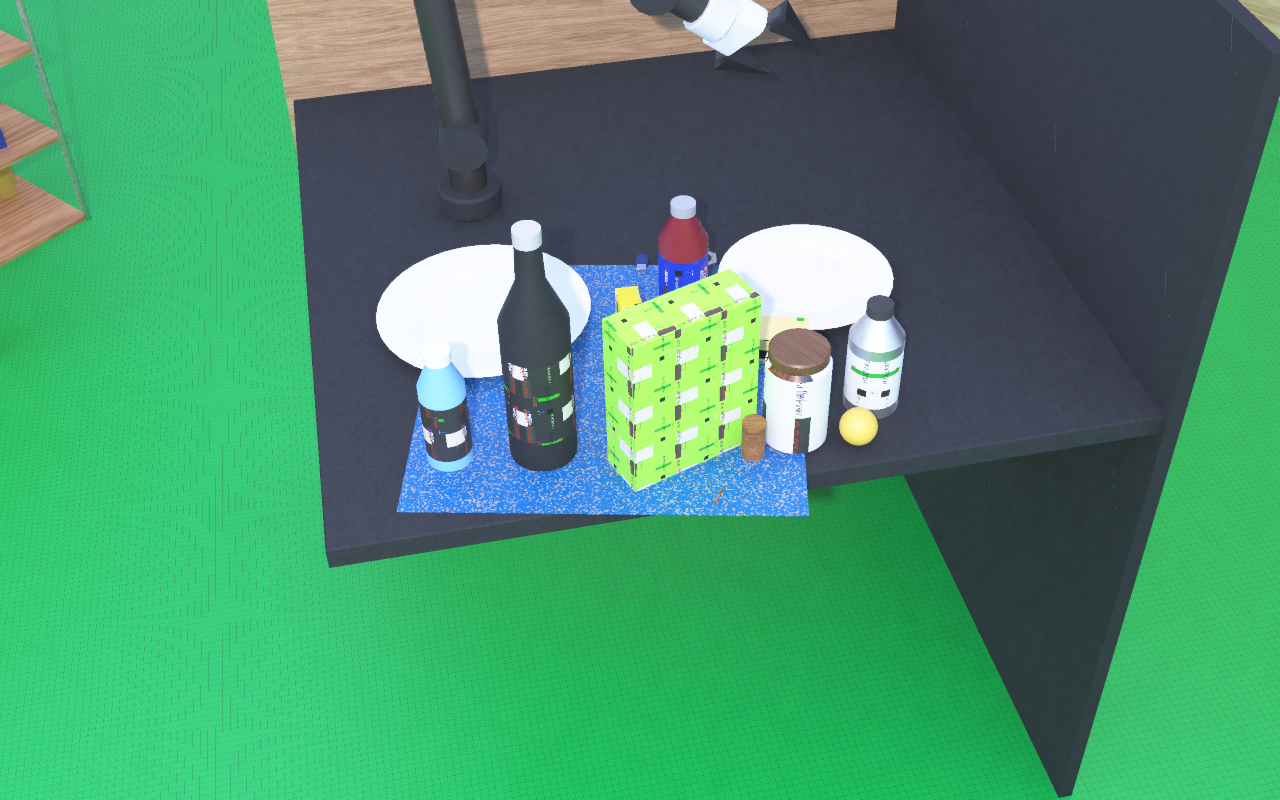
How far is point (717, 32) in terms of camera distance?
1882 mm

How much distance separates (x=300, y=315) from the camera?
3108mm

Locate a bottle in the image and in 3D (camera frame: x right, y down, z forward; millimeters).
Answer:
(682, 247), at (50, -180, 1793)

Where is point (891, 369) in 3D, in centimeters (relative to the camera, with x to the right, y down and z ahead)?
(28.0, -3.4, 169.7)

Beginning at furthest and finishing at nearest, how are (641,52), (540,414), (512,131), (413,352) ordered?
(641,52), (512,131), (413,352), (540,414)

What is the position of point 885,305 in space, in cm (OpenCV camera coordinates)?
(26.9, -10.3, 166.8)

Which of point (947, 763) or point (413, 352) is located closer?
point (413, 352)

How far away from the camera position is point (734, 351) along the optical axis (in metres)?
1.613

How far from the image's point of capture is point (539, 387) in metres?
1.605

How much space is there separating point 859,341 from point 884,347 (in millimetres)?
28

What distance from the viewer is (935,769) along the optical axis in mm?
2267

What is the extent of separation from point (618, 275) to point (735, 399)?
1.176ft

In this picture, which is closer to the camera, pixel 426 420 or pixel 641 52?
pixel 426 420

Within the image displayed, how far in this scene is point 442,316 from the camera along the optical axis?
189.0cm

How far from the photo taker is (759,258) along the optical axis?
6.438 feet

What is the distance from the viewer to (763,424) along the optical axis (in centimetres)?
166.8

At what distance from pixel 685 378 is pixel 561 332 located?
0.139 m

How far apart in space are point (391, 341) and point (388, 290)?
0.334 feet
